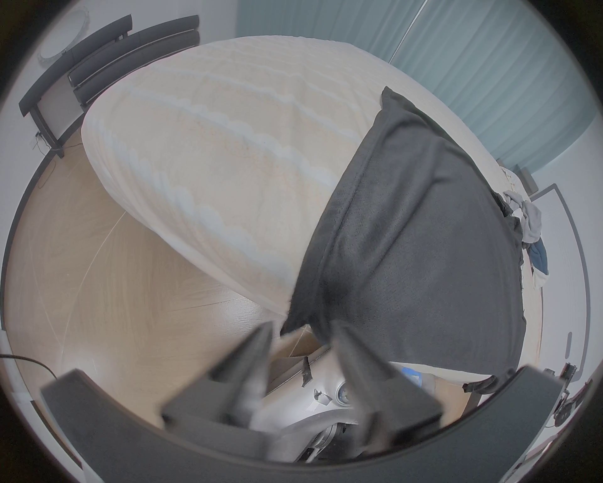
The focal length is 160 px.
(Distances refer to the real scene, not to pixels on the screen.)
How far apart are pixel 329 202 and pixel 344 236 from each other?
0.091 ft

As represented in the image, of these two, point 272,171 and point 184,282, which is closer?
point 272,171

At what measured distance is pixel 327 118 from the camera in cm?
15.2

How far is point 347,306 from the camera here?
4.19 inches

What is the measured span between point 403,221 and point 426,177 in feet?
0.296

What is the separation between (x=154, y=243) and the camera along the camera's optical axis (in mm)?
444

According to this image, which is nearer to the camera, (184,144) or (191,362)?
(184,144)

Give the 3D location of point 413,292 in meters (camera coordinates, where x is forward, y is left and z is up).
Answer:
(0.106, -0.085, -0.039)

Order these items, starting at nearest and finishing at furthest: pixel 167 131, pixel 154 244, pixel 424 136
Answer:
pixel 167 131 → pixel 424 136 → pixel 154 244

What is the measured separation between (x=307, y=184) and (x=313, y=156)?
3.1 centimetres

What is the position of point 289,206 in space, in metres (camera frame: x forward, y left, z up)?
(0.108, 0.008, 0.024)

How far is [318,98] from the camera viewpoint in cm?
16.5

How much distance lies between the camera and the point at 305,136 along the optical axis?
5.18 inches

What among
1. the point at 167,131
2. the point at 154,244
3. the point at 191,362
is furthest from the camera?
the point at 154,244

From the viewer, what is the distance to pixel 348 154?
0.457 feet

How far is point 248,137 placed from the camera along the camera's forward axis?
117 mm

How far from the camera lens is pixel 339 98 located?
18.0 centimetres

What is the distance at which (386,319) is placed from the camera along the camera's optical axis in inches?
4.12

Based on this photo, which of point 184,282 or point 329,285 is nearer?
point 329,285

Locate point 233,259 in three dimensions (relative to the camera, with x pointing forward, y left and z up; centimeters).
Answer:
(11.3, 4.9, -1.3)

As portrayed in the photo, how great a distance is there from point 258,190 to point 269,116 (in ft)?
0.289

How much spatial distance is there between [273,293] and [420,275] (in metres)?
0.116
